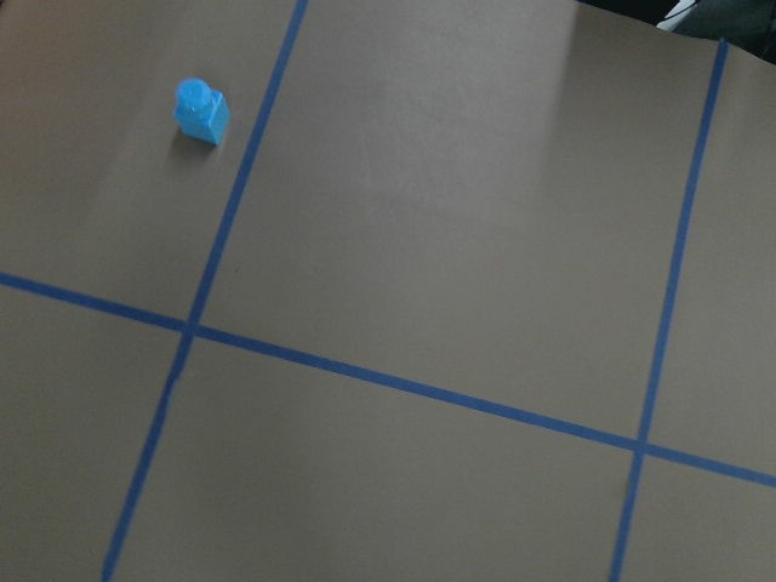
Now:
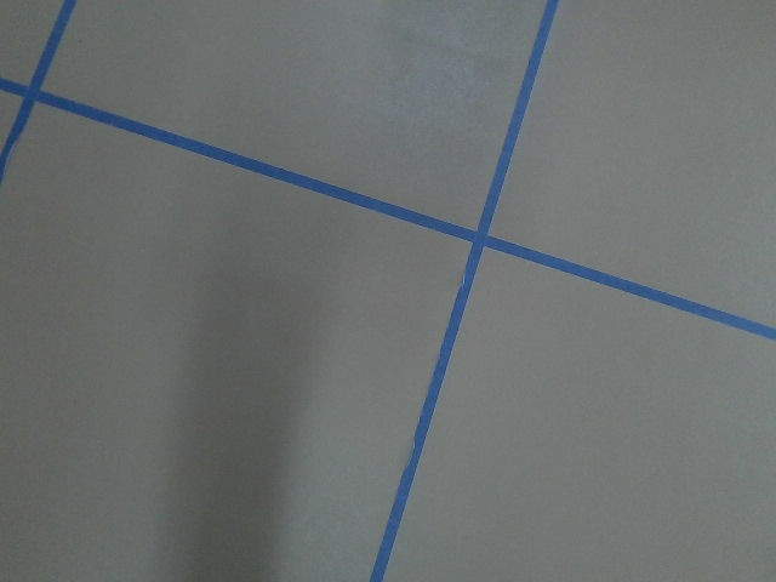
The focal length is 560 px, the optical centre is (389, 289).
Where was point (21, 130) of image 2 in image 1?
[181, 368]
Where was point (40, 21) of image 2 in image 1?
[194, 252]
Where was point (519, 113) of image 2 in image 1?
[666, 317]
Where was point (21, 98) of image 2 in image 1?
[179, 334]
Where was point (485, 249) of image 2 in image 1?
[646, 457]
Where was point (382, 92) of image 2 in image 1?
[535, 305]
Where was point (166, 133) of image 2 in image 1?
[329, 362]
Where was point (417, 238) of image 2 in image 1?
[581, 452]
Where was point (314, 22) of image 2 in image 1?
[464, 237]
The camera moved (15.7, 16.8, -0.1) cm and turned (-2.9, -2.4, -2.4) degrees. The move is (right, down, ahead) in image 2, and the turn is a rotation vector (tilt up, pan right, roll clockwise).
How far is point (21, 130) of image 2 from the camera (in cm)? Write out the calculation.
Same point in image 1: (181, 368)
Lens distortion: small
With the camera's turn undone = (181, 368) rotated by (2.9, 2.4, 2.4) degrees = (206, 330)
Parallax in y = 330 - 130 = 200 px
Pixels from centre = 330 - 289 = 41 px
Depth = (focal length × move down - pixels from centre × move ahead) / parallax = (560 × 16.8 - 41 × (-0.1)) / 200 = (9408 - (-4.1)) / 200 = 9412.1 / 200 = 47.1 cm
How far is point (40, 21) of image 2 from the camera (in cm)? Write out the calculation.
Same point in image 1: (194, 252)
Lens distortion: small
With the camera's turn undone = (194, 252) rotated by (2.9, 2.4, 2.4) degrees = (221, 217)
Parallax in y = 217 - 21 = 196 px
Pixels from centre = 217 - 289 = -72 px
Depth = (focal length × move down - pixels from centre × move ahead) / parallax = (560 × 16.8 - (-72) × (-0.1)) / 196 = (9408 - 7.2) / 196 = 9400.8 / 196 = 48.0 cm
